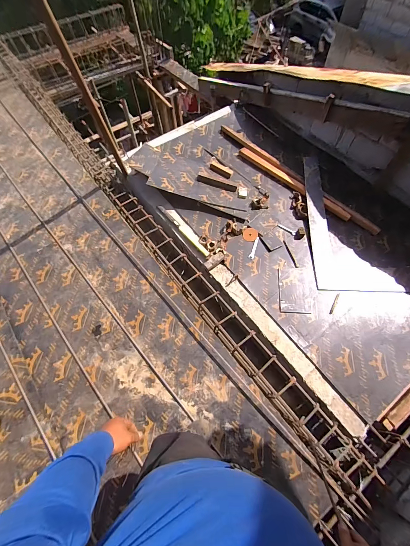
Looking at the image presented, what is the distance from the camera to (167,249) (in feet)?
6.486

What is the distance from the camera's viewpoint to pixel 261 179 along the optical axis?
2.019 metres

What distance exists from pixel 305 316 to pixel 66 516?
4.692 ft

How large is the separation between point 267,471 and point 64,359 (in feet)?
3.863

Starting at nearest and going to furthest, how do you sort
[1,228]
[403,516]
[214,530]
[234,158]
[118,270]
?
[214,530] < [403,516] < [118,270] < [1,228] < [234,158]

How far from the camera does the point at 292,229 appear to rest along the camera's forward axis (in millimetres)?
1788

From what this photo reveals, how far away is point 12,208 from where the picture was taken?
1.921 metres

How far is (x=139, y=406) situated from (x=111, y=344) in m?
0.377

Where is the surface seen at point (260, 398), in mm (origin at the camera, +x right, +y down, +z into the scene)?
(286, 640, 1289)

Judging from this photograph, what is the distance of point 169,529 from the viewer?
0.267m

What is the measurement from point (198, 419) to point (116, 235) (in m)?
1.270

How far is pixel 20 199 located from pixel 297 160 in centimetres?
228.3

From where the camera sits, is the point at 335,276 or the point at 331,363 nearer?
the point at 331,363

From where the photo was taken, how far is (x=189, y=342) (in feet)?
4.700

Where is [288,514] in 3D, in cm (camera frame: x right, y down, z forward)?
(10.8, 31.2, 32.5)

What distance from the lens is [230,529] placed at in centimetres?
26.0

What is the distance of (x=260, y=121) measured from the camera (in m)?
2.300

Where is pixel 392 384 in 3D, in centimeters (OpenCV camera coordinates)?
(97.9, 58.3, 131.3)

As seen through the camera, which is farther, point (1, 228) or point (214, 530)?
point (1, 228)

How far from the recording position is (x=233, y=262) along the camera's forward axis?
5.503 feet

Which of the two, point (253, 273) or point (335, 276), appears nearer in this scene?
point (253, 273)

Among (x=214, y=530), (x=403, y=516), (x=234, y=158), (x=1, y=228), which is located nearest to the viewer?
(x=214, y=530)

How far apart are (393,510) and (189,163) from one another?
2.335m
